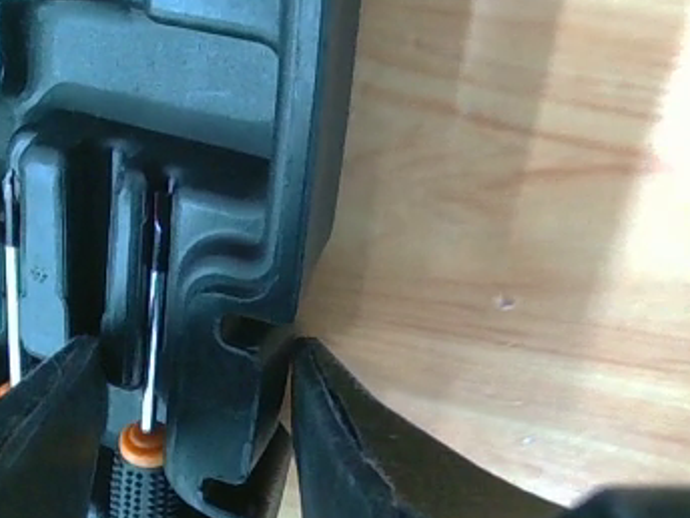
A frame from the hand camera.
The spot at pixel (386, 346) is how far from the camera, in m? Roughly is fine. 0.15
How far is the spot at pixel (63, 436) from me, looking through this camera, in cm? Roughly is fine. 11
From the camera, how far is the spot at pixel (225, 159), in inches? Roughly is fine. 5
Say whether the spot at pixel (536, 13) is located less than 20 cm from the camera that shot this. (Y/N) Y.
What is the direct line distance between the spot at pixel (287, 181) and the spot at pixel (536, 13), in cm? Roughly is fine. 5
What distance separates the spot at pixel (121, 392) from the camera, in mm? 139
